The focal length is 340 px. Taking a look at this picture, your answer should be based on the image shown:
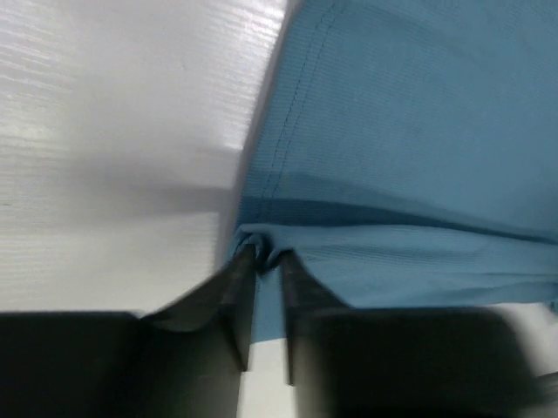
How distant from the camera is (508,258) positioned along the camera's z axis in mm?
275

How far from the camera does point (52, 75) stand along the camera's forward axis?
0.373ft

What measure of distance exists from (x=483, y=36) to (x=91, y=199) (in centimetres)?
19.9

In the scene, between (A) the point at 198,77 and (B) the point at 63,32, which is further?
(A) the point at 198,77

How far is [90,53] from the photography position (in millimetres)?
115

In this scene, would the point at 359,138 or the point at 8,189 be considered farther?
the point at 359,138

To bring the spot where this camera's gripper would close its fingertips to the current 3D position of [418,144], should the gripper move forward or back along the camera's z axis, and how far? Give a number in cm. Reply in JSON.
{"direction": "forward", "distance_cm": 3.9}

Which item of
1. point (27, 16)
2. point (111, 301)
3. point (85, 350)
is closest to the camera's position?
point (85, 350)

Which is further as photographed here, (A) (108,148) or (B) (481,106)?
(B) (481,106)

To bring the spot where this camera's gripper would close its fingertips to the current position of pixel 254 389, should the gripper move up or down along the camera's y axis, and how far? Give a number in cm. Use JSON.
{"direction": "down", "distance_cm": 11.6}

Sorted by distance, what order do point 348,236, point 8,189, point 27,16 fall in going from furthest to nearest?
point 348,236
point 8,189
point 27,16

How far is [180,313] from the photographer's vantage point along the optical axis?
86 mm

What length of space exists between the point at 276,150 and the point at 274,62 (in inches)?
1.47

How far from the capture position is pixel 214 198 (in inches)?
6.35

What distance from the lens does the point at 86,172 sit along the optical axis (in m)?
0.13

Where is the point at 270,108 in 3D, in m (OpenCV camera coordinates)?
(-0.005, -0.046, 0.147)

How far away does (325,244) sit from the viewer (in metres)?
0.19

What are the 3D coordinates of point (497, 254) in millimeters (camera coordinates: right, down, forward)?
(170, 32, 267)

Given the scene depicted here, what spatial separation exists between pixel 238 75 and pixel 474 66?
12.7 centimetres

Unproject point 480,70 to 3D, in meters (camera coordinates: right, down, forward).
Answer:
(0.106, -0.077, 0.180)

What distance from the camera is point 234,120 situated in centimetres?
14.6

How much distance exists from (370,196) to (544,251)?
0.22 m

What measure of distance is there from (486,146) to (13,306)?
10.57 inches

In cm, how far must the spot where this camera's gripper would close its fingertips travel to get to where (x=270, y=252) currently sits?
1.8

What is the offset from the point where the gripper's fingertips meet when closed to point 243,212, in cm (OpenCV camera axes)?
(-1.2, -1.7, 1.5)

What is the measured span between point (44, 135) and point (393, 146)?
0.16 metres

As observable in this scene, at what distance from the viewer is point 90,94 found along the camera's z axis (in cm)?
12.1
